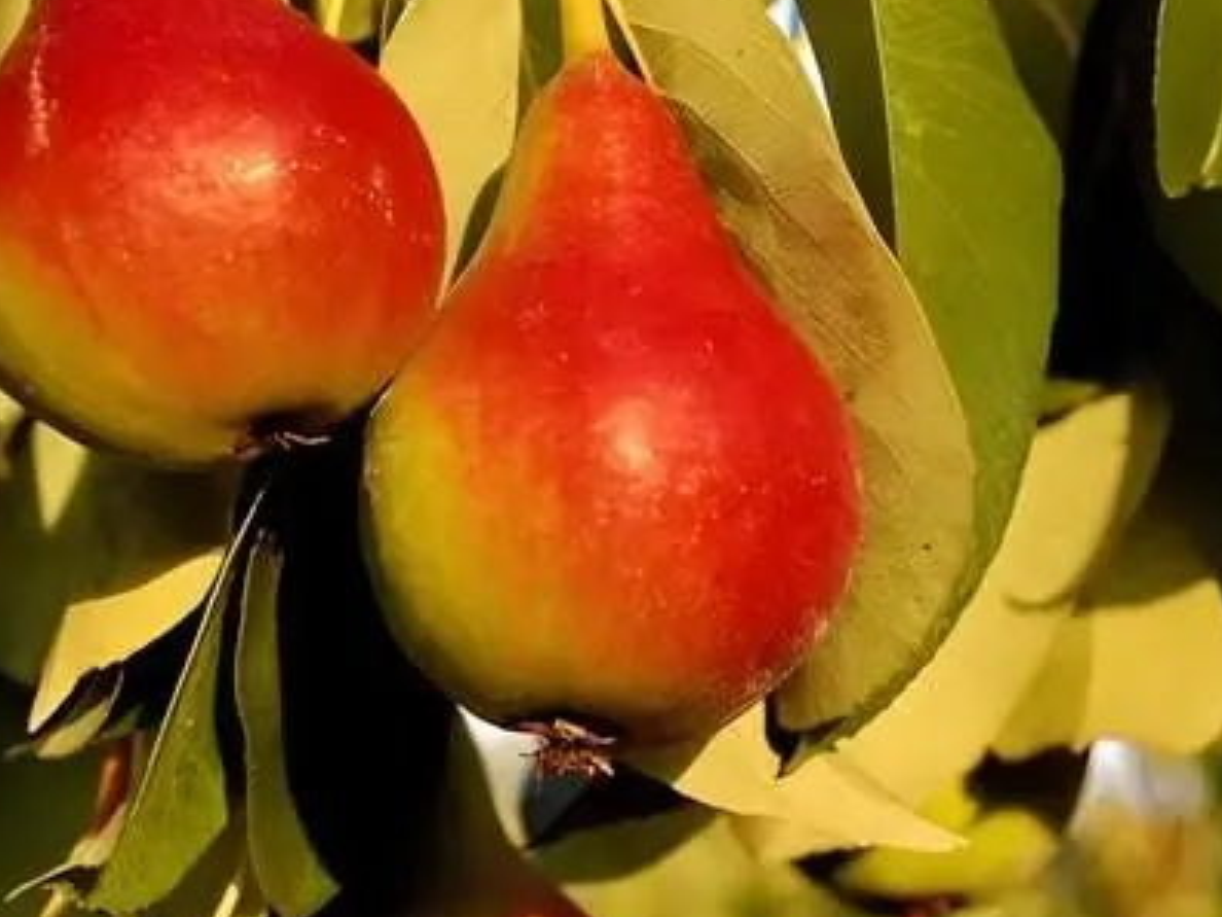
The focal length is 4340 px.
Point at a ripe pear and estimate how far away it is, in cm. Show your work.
Pixel: (612, 446)
Edges: (606, 57), (612, 748)
Span in the image = √((612 - 606)² + (748 - 57)²) = 691 px
True span ≈ 8.1 cm
Depth = focal length × true span / span in the image = 4340 × 8.1 / 691 = 50.9 cm
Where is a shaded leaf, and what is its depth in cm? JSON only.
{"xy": [828, 310], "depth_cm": 55.3}
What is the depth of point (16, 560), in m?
0.712
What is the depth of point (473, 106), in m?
0.594
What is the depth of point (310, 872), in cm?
60.1
